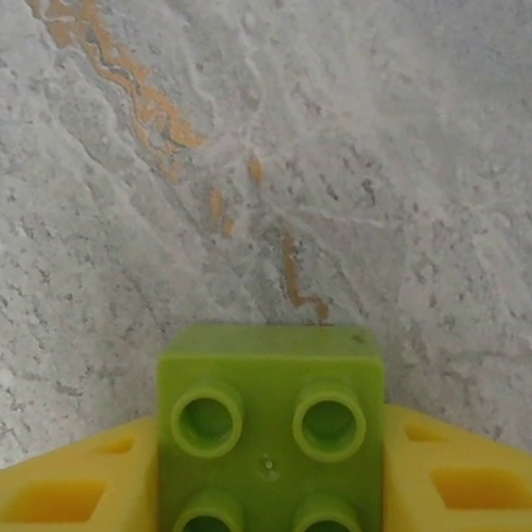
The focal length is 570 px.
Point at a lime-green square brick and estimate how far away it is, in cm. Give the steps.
Location: (269, 409)
Endpoints: (159, 448), (382, 448)
Size in the image = 382 - 159 = 223 px
Physical size ≈ 3.1 cm
Distance from the camera = focal length × physical size / size in the image = 570 × 3.1 / 223 = 7.9 cm
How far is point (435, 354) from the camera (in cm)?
9.5
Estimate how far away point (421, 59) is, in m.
0.09
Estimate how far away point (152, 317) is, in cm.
10.0
